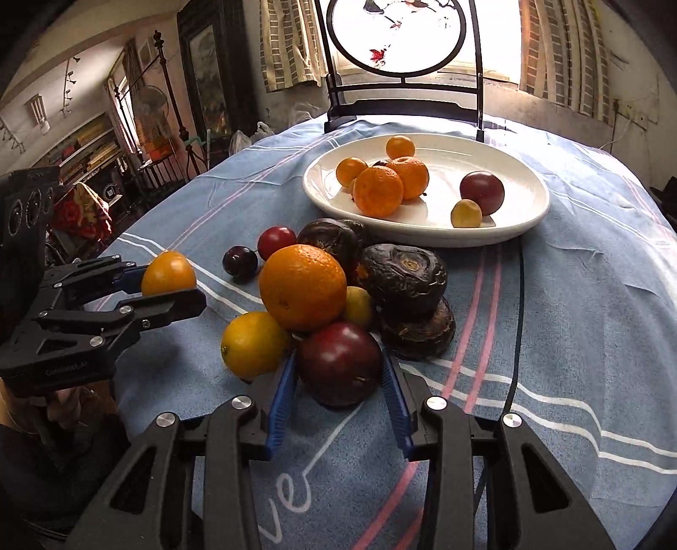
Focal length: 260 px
**Pick the nearer of the surface at (208, 305) and the surface at (227, 233).**
the surface at (208, 305)

**Is the gap between the camera and the surface at (292, 429) smaller than 25 cm?**
yes

**From where this photo was taken, how far away is the surface at (431, 288)?**
11.5 cm

**the surface at (542, 285) further than 10 cm from cam**
yes

**From the surface at (431, 288), how far is the surface at (227, 233)?**
22.6 cm

**How far into the scene is the surface at (232, 416), counting from the camera?**
6.9 cm

**Camera distance of the surface at (468, 125)?**
48.9 cm

